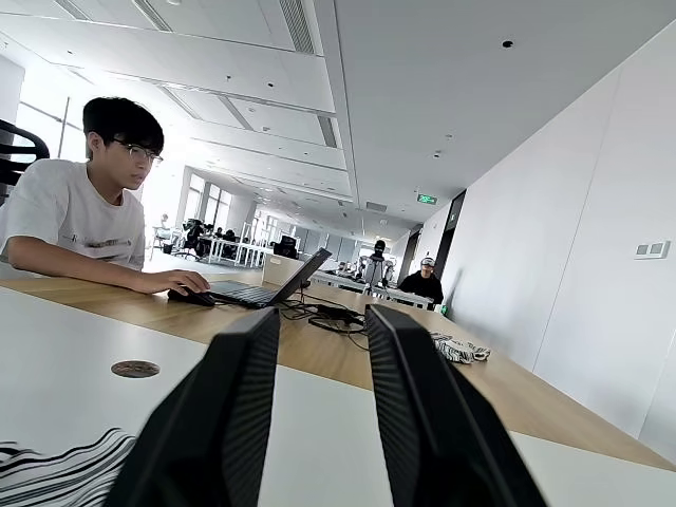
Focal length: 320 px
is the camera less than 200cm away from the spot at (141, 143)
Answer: Yep
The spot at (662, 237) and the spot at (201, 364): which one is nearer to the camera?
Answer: The spot at (201, 364)
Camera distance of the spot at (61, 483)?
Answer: 16.5cm
